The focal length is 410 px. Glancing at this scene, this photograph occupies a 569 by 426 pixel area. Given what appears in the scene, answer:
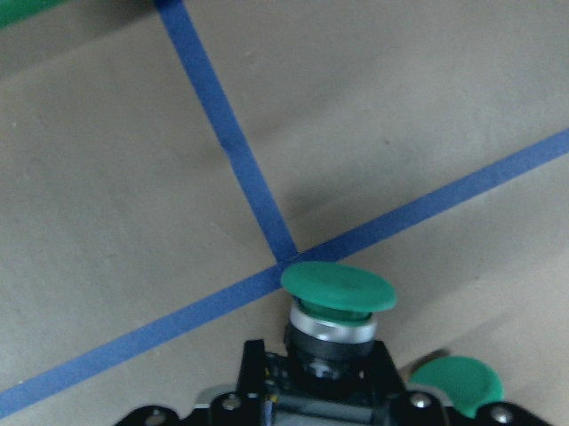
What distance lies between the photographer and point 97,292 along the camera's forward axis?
6.47 inches

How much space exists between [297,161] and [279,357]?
0.249ft

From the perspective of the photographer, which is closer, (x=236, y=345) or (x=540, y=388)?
(x=236, y=345)

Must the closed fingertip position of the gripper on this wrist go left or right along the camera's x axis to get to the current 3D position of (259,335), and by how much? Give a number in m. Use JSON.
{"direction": "left", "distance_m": 0.024}

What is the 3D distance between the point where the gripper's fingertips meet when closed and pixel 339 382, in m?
0.03

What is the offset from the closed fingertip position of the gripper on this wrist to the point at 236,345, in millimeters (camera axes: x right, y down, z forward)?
(-33, -2, 13)

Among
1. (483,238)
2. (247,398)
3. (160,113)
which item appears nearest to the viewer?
(247,398)

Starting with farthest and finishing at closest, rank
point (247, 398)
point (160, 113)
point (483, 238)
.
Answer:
1. point (483, 238)
2. point (160, 113)
3. point (247, 398)

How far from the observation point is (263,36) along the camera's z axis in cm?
16.1

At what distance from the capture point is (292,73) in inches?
6.48

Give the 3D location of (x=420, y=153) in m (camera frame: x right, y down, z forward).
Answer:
(0.056, -0.025, 0.175)

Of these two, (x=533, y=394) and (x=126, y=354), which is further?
(x=533, y=394)

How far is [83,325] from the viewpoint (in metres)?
0.17

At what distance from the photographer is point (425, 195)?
177 mm

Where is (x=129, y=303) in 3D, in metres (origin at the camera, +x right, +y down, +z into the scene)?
(-0.064, 0.037, 0.166)

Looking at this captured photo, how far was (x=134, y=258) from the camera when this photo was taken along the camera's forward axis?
6.48 inches

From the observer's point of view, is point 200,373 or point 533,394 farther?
point 533,394

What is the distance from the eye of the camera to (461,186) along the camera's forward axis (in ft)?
0.59

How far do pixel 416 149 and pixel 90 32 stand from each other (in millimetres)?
135

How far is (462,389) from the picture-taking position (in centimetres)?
15.8

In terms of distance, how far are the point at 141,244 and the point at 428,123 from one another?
0.13m

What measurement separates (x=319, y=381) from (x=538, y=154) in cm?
13.7

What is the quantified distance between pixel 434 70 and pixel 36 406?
0.21 meters

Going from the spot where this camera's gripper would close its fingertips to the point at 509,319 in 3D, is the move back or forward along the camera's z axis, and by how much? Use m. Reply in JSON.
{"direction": "forward", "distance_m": 0.027}

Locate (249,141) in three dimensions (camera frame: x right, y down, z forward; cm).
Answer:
(-1.6, -2.9, 16.5)

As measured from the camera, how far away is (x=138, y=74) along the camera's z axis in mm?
156
